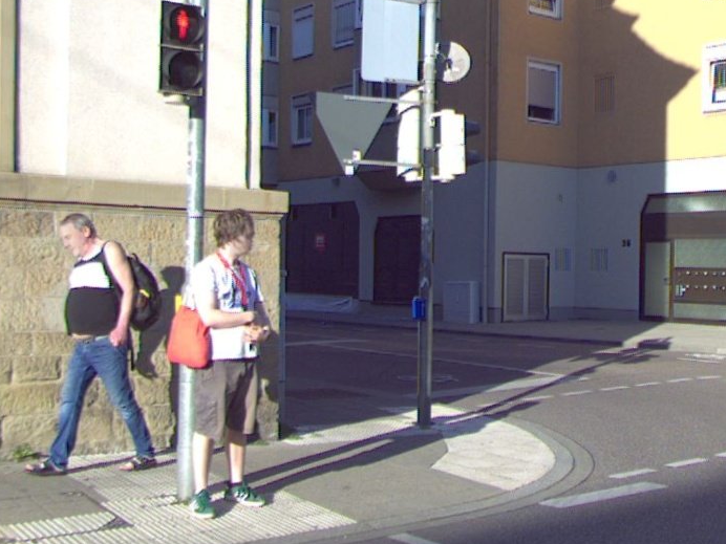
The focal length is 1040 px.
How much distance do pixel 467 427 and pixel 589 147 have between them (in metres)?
19.3

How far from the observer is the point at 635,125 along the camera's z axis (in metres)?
26.5

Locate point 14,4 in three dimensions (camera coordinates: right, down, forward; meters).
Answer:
(-2.43, -1.82, 7.71)

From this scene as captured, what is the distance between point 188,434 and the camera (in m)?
6.72

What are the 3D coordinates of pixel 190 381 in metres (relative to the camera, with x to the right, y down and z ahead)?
(-1.04, 0.65, 6.63)

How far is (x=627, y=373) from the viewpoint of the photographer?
14.3 metres

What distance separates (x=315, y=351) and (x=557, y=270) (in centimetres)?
1115

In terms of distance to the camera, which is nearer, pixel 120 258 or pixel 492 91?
pixel 120 258

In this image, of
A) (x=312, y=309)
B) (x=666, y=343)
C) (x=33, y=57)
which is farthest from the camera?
(x=312, y=309)

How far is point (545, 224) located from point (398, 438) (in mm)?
19295

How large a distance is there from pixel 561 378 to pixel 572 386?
91 centimetres

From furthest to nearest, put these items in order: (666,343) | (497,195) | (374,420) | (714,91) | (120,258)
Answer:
(497,195), (714,91), (666,343), (374,420), (120,258)

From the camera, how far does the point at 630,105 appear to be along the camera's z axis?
26.6m

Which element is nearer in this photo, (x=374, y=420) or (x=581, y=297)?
(x=374, y=420)

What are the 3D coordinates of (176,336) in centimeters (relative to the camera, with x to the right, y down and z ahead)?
(-109, 37, 642)

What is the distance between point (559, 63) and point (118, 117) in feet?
70.0

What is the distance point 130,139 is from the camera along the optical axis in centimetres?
819

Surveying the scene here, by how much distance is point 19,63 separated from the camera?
25.5ft

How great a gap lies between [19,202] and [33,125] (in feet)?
1.89

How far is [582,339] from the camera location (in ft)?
72.4

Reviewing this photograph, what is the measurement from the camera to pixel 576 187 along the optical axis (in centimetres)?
2820

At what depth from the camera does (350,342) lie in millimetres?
20067

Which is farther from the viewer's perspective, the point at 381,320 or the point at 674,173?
the point at 381,320
